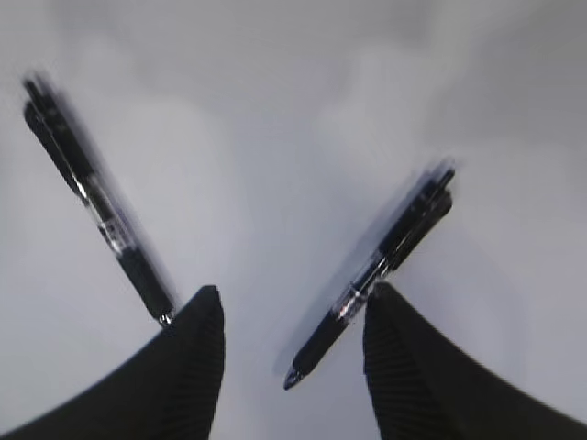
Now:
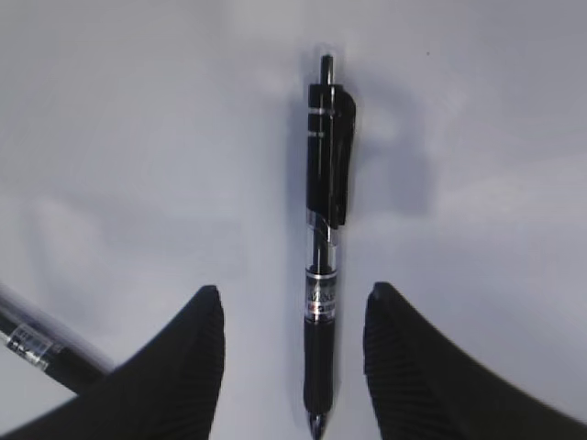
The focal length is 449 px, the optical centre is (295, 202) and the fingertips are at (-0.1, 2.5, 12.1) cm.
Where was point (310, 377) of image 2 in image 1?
[310, 349]
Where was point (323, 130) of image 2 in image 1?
[421, 211]
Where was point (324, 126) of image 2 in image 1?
[423, 210]
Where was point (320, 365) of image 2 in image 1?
[321, 345]
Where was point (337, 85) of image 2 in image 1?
[445, 191]
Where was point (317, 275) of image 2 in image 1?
[358, 292]
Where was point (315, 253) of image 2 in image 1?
[364, 276]
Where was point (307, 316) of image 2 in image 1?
[333, 311]
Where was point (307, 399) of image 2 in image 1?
[296, 361]
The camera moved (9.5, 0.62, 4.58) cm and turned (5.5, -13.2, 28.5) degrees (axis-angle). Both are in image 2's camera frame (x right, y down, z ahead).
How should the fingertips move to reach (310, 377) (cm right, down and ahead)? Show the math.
Match in image 1: (310, 349)
Lens distortion: small
Corrected for the turn = (310, 349) rotated by (-5.5, 13.2, -28.5) degrees = (502, 352)
Disparity in x = 502 - 310 = 192 px
Pixels from centre = 502 - 295 = 207 px
Depth = (focal length · move right - pixels from centre · move ahead) / disparity = (449 · 9.5 - 207 · 4.58) / 192 = (4265.5 - 948.06) / 192 = 3317.44 / 192 = 17.3 cm
Right of the camera = (x - centre x) · depth / focal length = (310 - 295) · 17.3 / 449 = 0.6 cm
Down from the camera = (y - centre y) · depth / focal length = (377 - 202) · 17.3 / 449 = 6.7 cm
From the fingertips = (right, down, depth) - fingertips = (0.6, 6.7, 17.3) - (-0.1, 2.5, 12.1) = (0.7, 4.2, 5.2) cm
If I closed now, would that point be between the fingertips? no
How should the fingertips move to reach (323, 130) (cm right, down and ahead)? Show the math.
Match in image 1: (421, 211)
Lens distortion: small
Corrected for the turn = (421, 211) rotated by (-5.5, 13.2, -28.5) degrees = (537, 161)
Disparity in x = 537 - 323 = 214 px
Pixels from centre = 537 - 295 = 242 px
Depth = (focal length · move right - pixels from centre · move ahead) / disparity = (449 · 9.5 - 242 · 4.58) / 214 = (4265.5 - 1108.36) / 214 = 3157.14 / 214 = 14.8 cm
Right of the camera = (x - centre x) · depth / focal length = (323 - 295) · 14.8 / 449 = 0.9 cm
Down from the camera = (y - centre y) · depth / focal length = (130 - 202) · 14.8 / 449 = -2.4 cm
From the fingertips = (right, down, depth) - fingertips = (0.9, -2.4, 14.8) - (-0.1, 2.5, 12.1) = (1.0, -4.9, 2.7) cm
If I closed now, would that point be between the fingertips? no
